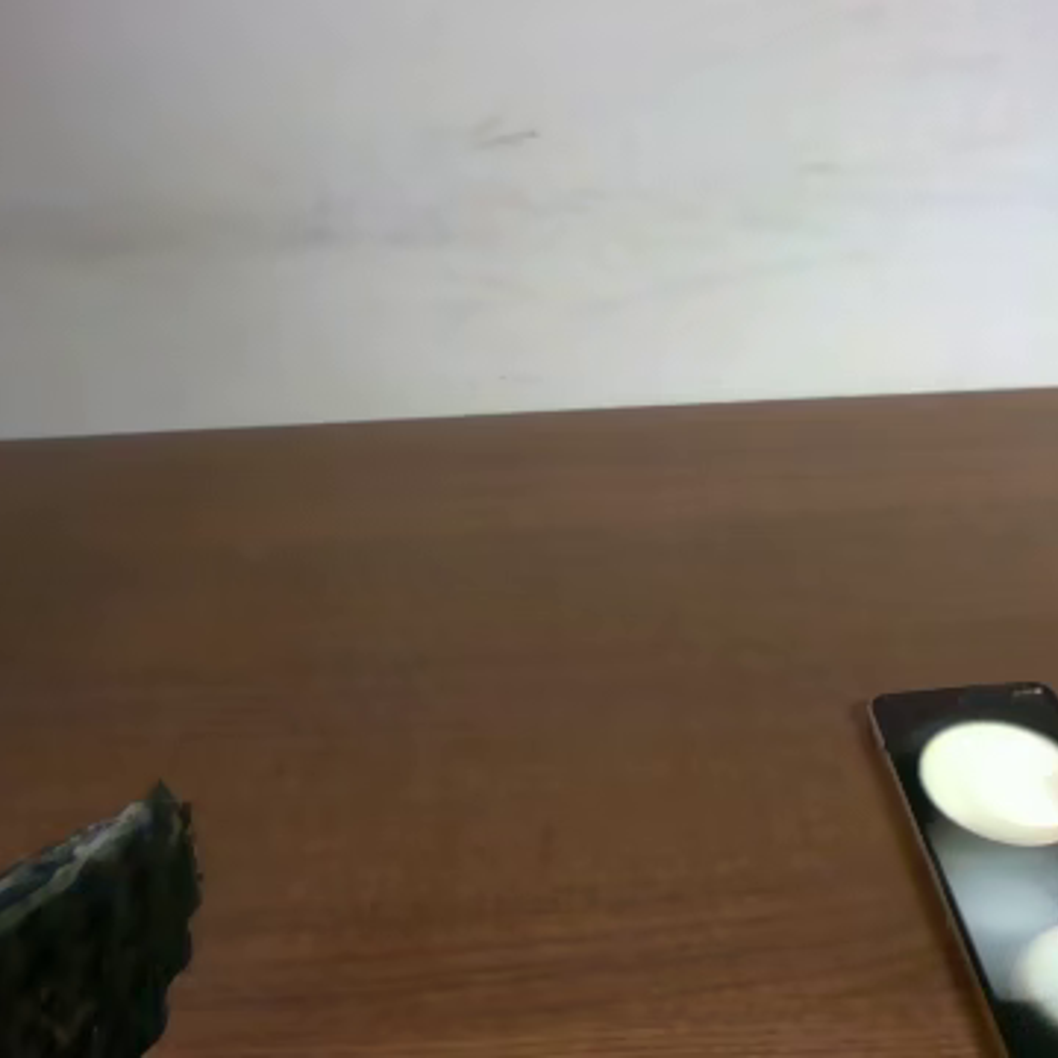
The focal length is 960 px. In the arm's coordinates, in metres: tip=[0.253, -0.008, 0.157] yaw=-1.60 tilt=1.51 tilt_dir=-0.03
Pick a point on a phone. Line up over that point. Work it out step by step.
Phone: at (1009, 792)
Where the gripper would land: below the picture
Error right in the picture ≈ 0.113 m
Error up in the picture ≈ 0.169 m
Picture right, in the arm's axes = (cos(yaw), sin(yaw)) = (cos(-1.60), sin(-1.60)) = (-0.029, -1.000)
Picture up, in the arm's axes = (-sin(yaw), cos(yaw)) = (1.000, -0.029)
Move = error right × picture right + error up × picture up = 0.113 × (-0.029, -1.000) + 0.169 × (1.000, -0.029) = (0.166, -0.118) m
New position = tip + move = (0.253, -0.008) + (0.166, -0.118) = (0.419, -0.126) m
Distance to move = √(0.166² + (-0.118)²) = 0.204 m
Lined up already (within 0.02 m)? 0.204 ≥ 0.02, so no
